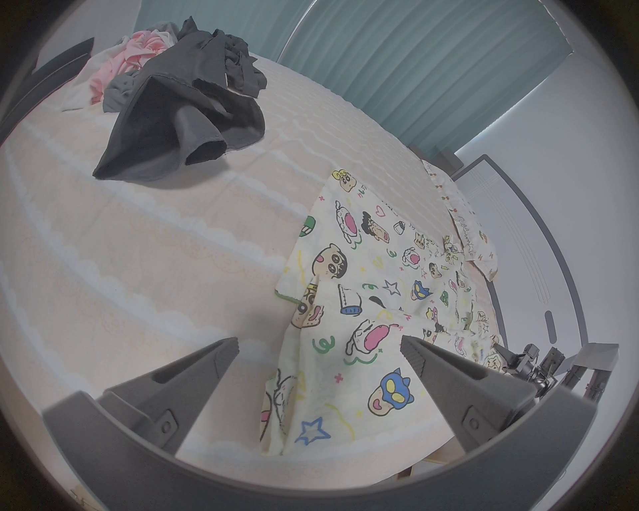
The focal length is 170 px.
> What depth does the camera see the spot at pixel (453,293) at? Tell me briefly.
Around 336 millimeters.
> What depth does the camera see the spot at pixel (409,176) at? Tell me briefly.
Around 594 millimeters.
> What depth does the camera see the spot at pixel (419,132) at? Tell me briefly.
Around 1181 millimeters.
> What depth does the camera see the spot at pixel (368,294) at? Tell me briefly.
Around 185 millimeters.
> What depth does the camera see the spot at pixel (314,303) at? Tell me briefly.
Around 144 millimeters.
